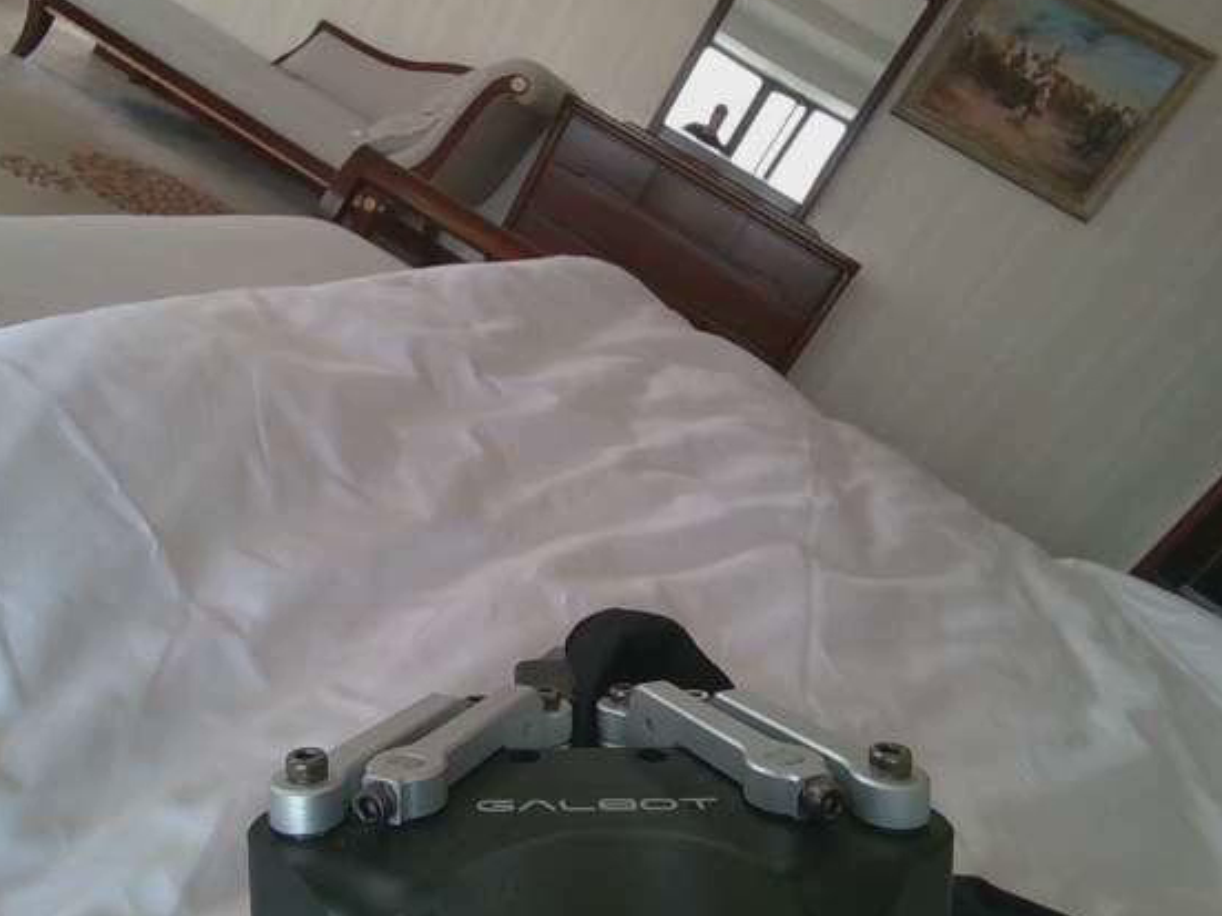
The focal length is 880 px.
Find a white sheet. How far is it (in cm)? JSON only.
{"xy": [136, 551], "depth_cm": 32.9}
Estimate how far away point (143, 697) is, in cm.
29.6
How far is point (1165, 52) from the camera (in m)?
2.842
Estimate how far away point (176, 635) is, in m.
0.322
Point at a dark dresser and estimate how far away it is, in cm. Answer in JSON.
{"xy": [611, 194], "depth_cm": 297.0}
